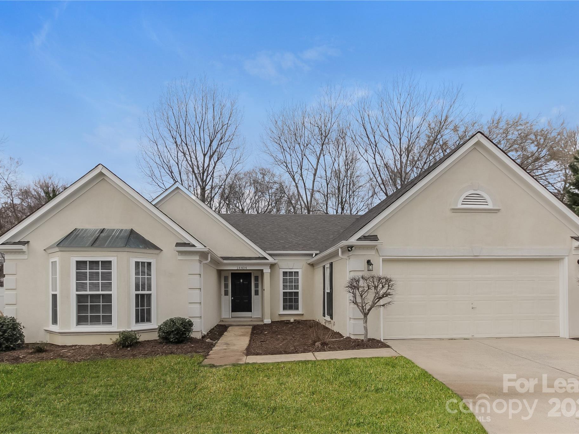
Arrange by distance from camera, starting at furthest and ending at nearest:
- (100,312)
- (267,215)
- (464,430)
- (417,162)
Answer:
(417,162) → (267,215) → (100,312) → (464,430)

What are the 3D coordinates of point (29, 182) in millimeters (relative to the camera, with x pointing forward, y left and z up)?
(35023, 22776, 3044)

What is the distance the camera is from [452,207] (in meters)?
11.2

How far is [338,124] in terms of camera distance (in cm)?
3123

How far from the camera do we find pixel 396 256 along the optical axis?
36.1 feet

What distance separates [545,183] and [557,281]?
618 inches

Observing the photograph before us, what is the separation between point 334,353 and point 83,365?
549cm

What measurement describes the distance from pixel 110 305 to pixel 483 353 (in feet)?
31.2

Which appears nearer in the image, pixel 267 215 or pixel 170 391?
pixel 170 391

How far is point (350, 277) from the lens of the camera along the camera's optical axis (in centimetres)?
1078

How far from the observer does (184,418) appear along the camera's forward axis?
18.7 ft

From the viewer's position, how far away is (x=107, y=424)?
18.5 feet

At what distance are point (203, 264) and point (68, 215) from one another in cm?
411

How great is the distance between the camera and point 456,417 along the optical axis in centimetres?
524

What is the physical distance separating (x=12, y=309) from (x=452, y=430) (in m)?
11.6

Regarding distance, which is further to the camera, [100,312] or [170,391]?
[100,312]

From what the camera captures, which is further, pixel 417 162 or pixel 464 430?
pixel 417 162

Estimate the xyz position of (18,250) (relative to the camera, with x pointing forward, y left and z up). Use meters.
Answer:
(11.13, 7.54, -0.92)

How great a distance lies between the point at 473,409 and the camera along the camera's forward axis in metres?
5.46

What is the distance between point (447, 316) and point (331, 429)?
23.5 ft

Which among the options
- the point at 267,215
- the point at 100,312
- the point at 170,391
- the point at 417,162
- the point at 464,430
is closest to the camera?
the point at 464,430

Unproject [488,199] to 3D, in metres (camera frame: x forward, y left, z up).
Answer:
(11.22, -5.76, 0.52)

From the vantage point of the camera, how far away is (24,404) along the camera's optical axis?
6535 mm
